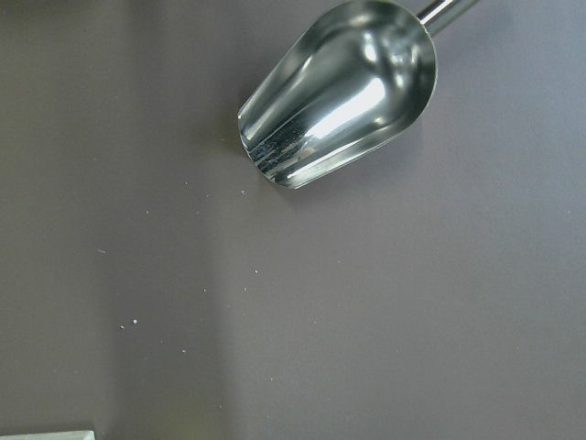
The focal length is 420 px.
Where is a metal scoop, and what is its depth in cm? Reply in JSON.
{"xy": [354, 82], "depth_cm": 29.8}
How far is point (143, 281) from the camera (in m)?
0.33
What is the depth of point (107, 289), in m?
0.33
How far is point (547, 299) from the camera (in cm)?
33.5
